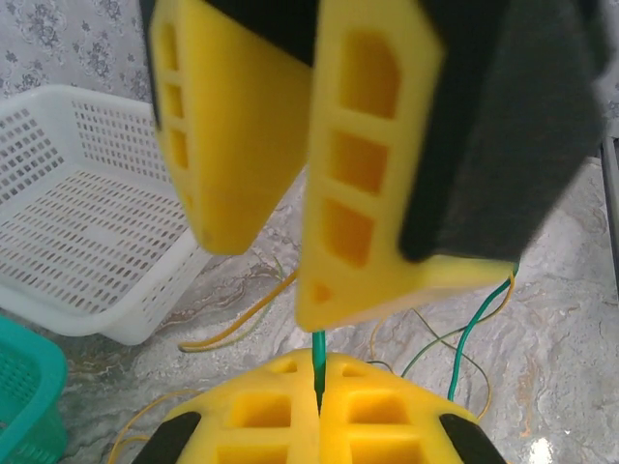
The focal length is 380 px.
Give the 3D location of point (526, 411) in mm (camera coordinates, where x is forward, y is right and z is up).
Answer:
(314, 178, -150)

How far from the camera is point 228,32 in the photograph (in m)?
0.09

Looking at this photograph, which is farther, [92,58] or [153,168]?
[92,58]

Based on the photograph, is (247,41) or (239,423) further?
(247,41)

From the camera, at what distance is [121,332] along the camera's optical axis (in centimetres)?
30.6

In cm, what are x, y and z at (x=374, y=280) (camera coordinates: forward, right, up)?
(5.5, 0.9, -0.7)

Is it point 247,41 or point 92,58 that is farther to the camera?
point 92,58

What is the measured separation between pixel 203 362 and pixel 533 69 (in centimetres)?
35.5

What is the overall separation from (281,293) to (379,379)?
0.32 metres

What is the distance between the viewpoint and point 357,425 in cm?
6.1

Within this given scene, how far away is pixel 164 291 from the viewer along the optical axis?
33.2 cm

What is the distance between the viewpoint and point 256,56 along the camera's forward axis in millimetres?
92

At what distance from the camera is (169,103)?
9.4 cm

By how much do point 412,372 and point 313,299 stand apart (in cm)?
30.6

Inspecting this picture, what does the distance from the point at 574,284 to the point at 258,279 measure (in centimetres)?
33.8

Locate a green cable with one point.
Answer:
(318, 343)

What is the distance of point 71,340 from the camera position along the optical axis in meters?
0.35

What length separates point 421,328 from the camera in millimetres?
367
